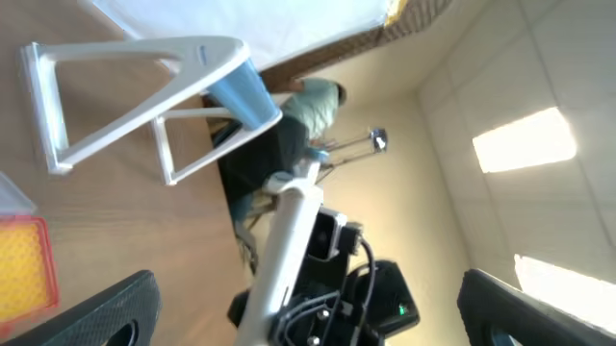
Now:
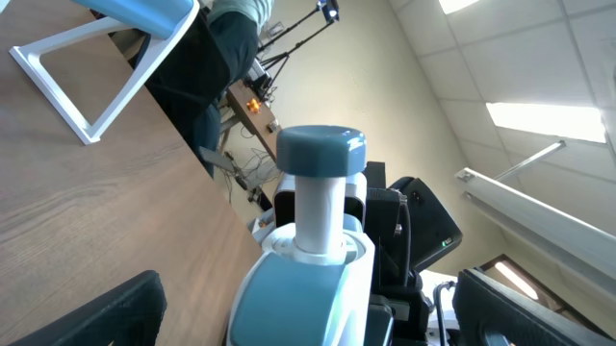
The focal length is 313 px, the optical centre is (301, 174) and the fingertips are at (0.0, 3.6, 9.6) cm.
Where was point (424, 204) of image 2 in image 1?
[391, 280]
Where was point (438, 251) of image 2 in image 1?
[396, 319]
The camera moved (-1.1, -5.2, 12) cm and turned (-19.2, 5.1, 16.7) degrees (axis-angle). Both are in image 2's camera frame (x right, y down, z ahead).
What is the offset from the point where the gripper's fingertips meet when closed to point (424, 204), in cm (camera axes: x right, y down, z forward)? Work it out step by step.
Match in image 1: (391, 280)
Lens distortion: small
Without the rotation = (391, 280) rotated by (19.2, -5.1, -16.7) degrees = (369, 147)
Shift in y = 147 − 204 = -57 px
Pixels from centre = 147 − 174 = -27 px
Depth = (focal length × move down − pixels from centre × move ahead) ÷ shift = (313 × (-5.2) − (-27) × 12) ÷ (-57) = (-1627.6 − (-324)) ÷ (-57) = -1303.6 ÷ (-57) = 22.9 cm
Right of the camera = (x − centre x) × depth ÷ focal length = (424 − 301) × 22.9 ÷ 313 = 9.0 cm
Down from the camera = (y − centre y) × depth ÷ focal length = (204 − 174) × 22.9 ÷ 313 = 2.2 cm
Offset = (right, down, depth) − fingertips = (9.0, 2.2, 22.9) − (0.0, 3.6, 9.6) = (9.0, -1.4, 13.3) cm
Between the fingers? no
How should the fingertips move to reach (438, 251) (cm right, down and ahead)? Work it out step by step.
Match in image 1: (396, 319)
Lens distortion: small
Without the rotation = (396, 319) rotated by (19.2, -5.1, -16.7) degrees = (380, 179)
Shift in y = 179 − 251 = -72 px
Pixels from centre = 179 − 174 = 5 px
Depth = (focal length × move down − pixels from centre × move ahead) ÷ shift = (313 × (-5.2) − 5 × 12) ÷ (-72) = (-1627.6 − 60) ÷ (-72) = -1687.6 ÷ (-72) = 23.4 cm
Right of the camera = (x − centre x) × depth ÷ focal length = (438 − 301) × 23.4 ÷ 313 = 10.2 cm
Down from the camera = (y − centre y) × depth ÷ focal length = (251 − 174) × 23.4 ÷ 313 = 5.8 cm
Offset = (right, down, depth) − fingertips = (10.2, 5.8, 23.4) − (0.0, 3.6, 9.6) = (10.2, 2.2, 13.8) cm
Between the fingers? no
